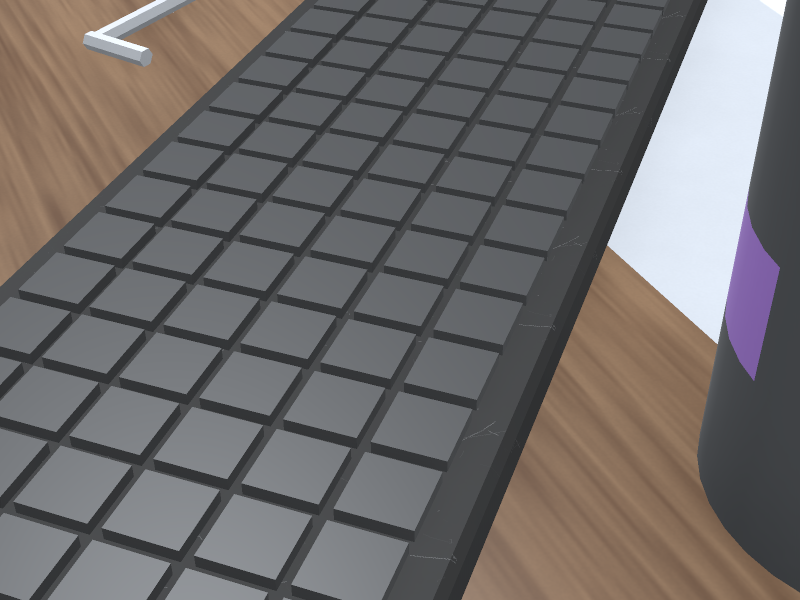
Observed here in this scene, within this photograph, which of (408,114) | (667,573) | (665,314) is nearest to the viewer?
(667,573)

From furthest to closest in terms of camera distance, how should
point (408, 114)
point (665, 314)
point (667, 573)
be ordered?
point (408, 114) > point (665, 314) > point (667, 573)

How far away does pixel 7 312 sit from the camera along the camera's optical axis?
0.273m

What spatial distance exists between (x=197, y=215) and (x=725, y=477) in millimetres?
146

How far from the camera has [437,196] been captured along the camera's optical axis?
311 mm

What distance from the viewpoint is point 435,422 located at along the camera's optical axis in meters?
0.244

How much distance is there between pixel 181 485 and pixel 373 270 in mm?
82

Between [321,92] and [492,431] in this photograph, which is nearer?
[492,431]

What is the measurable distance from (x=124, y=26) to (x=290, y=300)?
0.189 meters

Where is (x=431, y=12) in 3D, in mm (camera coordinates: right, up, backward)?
(10, 96, -402)

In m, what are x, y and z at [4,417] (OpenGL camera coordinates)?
(-0.080, -0.024, -0.245)

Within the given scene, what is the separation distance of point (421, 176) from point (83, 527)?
13.7 centimetres

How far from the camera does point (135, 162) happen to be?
331 mm

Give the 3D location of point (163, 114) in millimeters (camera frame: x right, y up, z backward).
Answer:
(-75, 59, -382)

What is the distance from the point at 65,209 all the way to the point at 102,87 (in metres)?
0.074

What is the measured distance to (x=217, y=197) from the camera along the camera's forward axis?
31.1 cm

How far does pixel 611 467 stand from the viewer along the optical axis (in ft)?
0.844

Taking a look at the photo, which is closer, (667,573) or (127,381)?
(667,573)

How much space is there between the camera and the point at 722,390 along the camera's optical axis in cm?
22.9

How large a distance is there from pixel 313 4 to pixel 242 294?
16.7cm

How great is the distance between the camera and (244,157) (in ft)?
1.074

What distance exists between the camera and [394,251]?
11.48 inches
